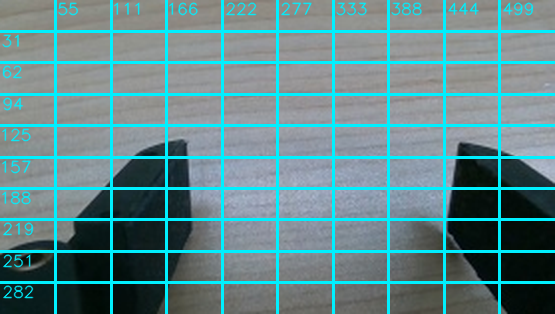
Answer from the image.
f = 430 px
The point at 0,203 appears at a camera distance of 10.7 centimeters.
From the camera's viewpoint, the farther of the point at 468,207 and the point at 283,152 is the point at 283,152.
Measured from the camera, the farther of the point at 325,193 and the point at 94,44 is the point at 94,44.
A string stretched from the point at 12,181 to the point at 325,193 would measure 8.0 centimeters.
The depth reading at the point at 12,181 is 11.0 centimeters.
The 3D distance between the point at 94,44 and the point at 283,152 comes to 6.9 centimeters.
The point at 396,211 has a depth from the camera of 11.0 centimeters.
